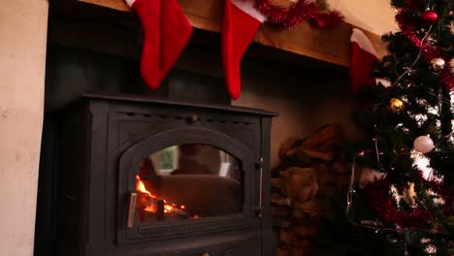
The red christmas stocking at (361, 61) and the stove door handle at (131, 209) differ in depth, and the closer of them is the stove door handle.
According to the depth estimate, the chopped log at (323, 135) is 2.83 metres from the camera.
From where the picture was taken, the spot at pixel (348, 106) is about 2.89 metres away.
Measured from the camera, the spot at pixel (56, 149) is 2.26 metres away.
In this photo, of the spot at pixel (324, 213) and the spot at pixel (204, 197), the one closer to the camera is the spot at pixel (204, 197).
